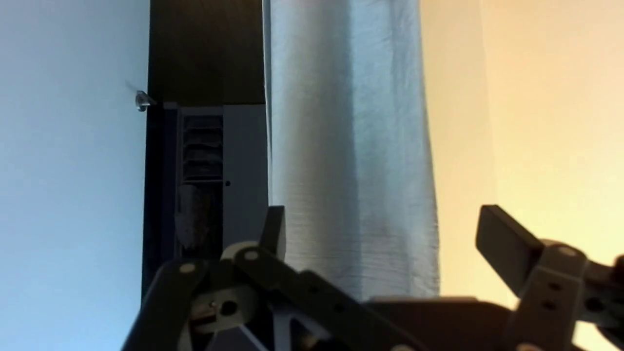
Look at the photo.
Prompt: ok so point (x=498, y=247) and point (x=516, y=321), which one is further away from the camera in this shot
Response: Point (x=498, y=247).

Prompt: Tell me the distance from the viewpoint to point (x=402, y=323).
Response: 0.088 m.

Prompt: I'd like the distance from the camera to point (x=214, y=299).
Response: 0.110 m.

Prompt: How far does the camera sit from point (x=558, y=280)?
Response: 0.094 m.

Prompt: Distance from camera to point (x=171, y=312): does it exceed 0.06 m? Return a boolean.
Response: True

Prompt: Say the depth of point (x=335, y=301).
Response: 0.087 m.

